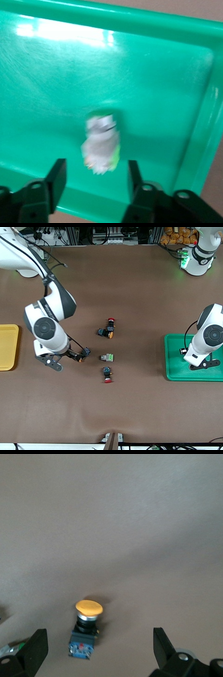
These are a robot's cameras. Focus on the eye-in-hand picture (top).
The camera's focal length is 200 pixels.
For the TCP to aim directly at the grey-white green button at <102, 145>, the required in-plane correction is 0.00 m to the right and 0.01 m up.
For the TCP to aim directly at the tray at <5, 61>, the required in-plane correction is 0.12 m to the left and 0.11 m up.
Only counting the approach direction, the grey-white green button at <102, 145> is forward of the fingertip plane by 0.05 m.
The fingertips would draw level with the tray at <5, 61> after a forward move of 0.09 m.
